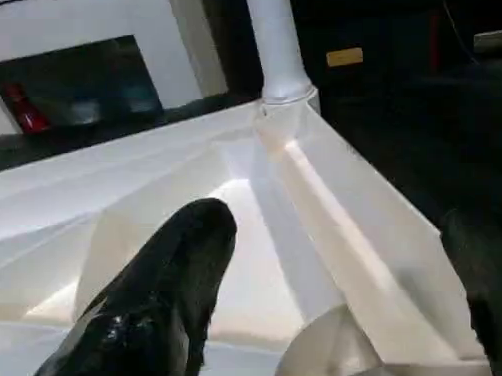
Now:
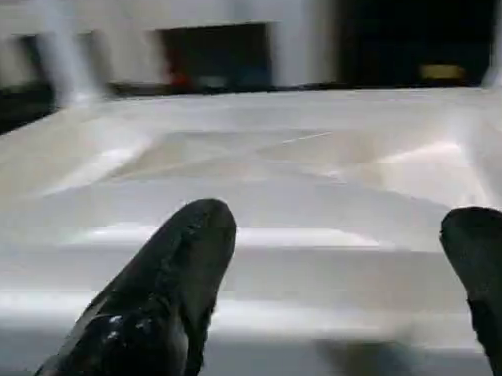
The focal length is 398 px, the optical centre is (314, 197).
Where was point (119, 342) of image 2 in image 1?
on the gripper
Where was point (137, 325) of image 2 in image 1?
on the gripper
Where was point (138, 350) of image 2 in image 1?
on the gripper
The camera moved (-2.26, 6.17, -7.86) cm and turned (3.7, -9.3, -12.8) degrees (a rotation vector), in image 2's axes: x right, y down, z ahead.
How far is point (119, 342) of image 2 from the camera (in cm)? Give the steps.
In image 1: it moves with the camera, so can't triangulate
Depth ~ 5.9 cm
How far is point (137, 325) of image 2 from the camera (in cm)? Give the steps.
In image 1: it moves with the camera, so can't triangulate
Depth ~ 6.2 cm
